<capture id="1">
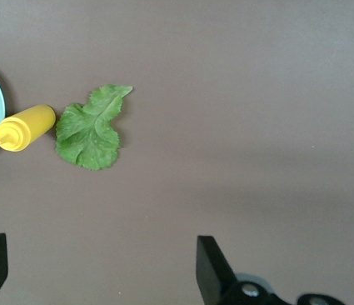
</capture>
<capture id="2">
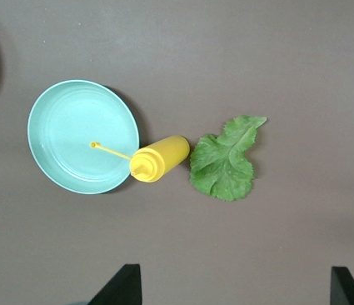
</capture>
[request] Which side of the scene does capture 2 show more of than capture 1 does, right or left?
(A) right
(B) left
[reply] B
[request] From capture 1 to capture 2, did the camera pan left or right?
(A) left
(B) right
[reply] A
